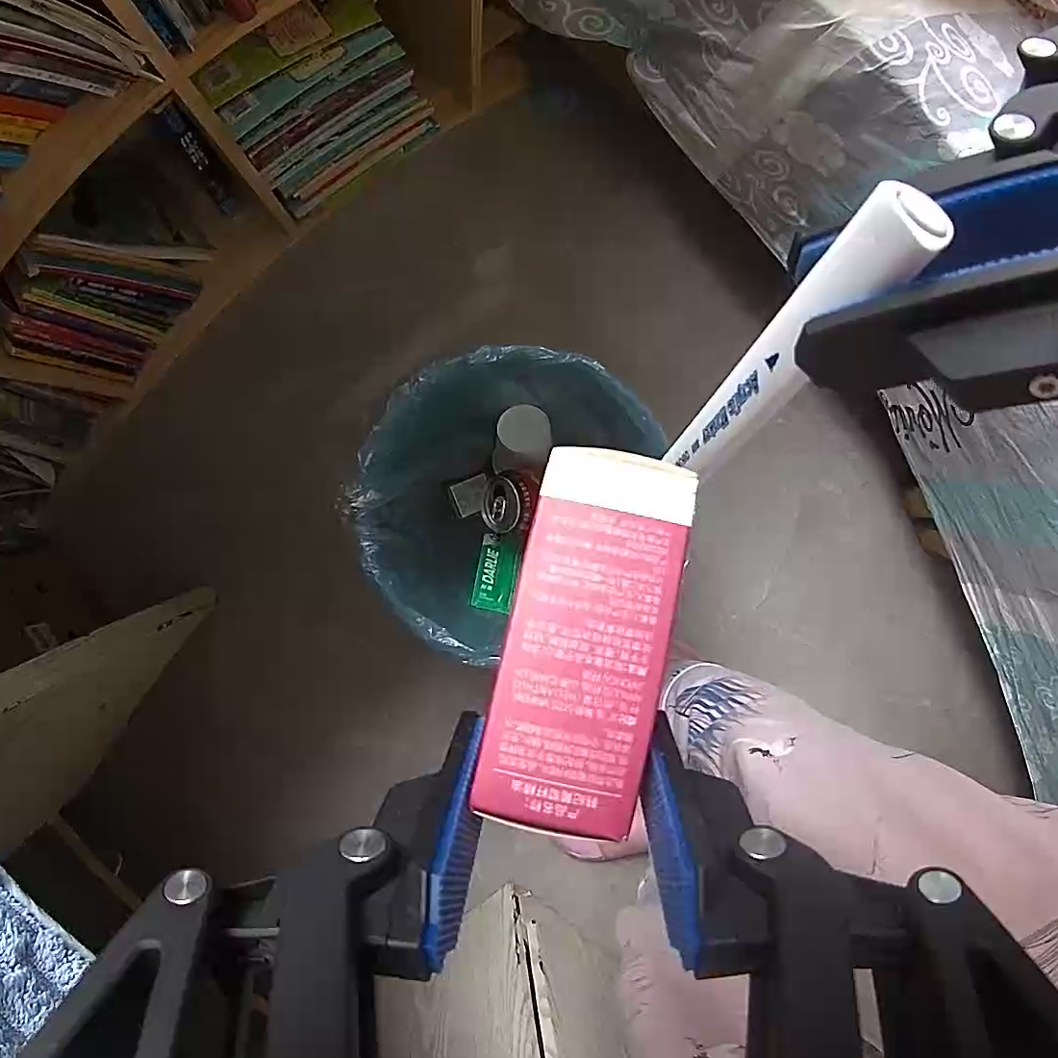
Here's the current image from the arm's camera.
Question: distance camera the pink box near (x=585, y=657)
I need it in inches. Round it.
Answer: 4 in

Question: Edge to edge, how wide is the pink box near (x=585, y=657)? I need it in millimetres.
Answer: 27 mm

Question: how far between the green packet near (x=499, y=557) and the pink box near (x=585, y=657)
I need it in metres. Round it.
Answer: 0.49 m

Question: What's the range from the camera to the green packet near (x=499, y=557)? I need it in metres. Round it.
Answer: 0.58 m

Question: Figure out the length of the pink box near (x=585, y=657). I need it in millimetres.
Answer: 67 mm

